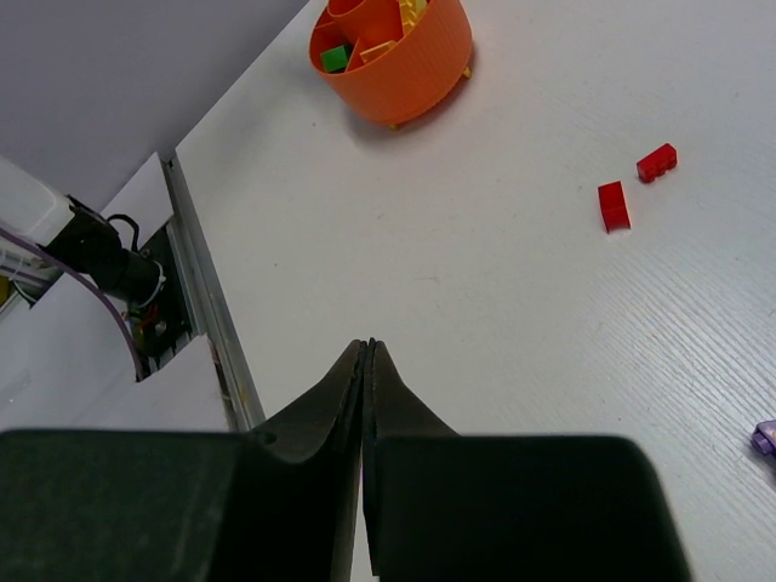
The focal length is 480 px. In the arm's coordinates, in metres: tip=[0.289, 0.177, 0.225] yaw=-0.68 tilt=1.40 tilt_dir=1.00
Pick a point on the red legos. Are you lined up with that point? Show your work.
Red legos: at (612, 204)
Where the gripper would land if it went straight down: (541, 452)
Error right in the picture ≈ 0.079 m
Error up in the picture ≈ 0.160 m
Picture right, in the arm's axes = (cos(yaw), sin(yaw)) = (cos(-0.68), sin(-0.68)) = (0.778, -0.629)
Picture up, in the arm's axes = (-sin(yaw), cos(yaw)) = (0.629, 0.778)
Move = error right · picture right + error up · picture up = 0.079 · (0.778, -0.629) + 0.160 · (0.629, 0.778) = (0.162, 0.075) m
Goal = tip + move = (0.289, 0.177) + (0.162, 0.075) = (0.451, 0.252) m
Distance to move = √(0.162² + 0.075²) = 0.179 m
Lined up (within 0.02 m)? 0.179 ≥ 0.02, so no
